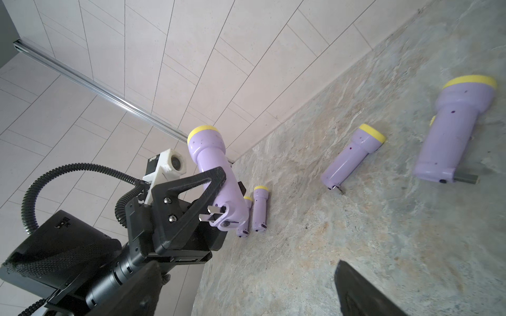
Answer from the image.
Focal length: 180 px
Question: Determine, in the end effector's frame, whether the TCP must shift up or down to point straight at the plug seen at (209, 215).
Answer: Down.

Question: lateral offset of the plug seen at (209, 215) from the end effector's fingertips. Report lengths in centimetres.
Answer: Left 3.8 cm.

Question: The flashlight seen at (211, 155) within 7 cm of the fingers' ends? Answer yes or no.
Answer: No.

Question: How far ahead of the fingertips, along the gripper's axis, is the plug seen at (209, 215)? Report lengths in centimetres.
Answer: 8.0 cm.

